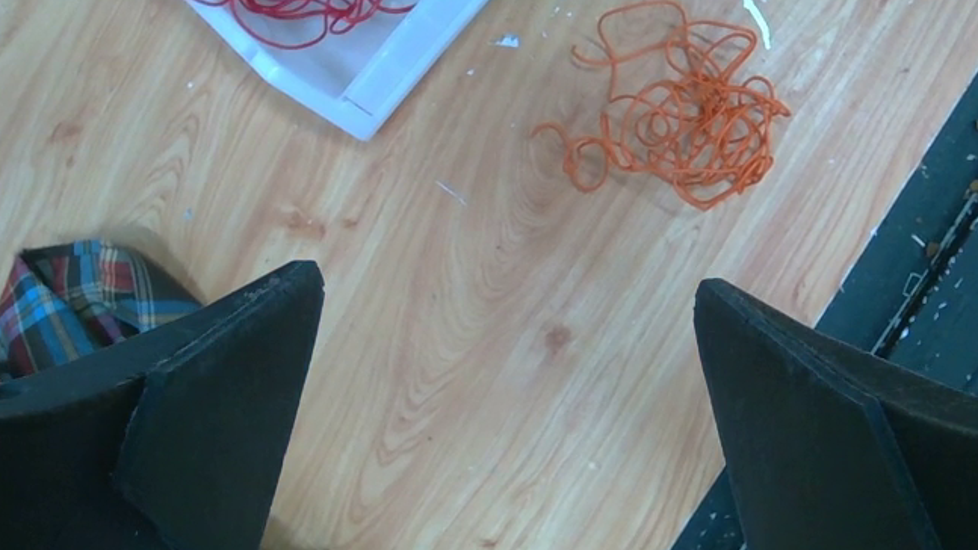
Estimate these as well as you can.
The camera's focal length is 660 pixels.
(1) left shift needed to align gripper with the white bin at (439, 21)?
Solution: Yes
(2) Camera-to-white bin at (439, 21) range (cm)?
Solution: 34.5
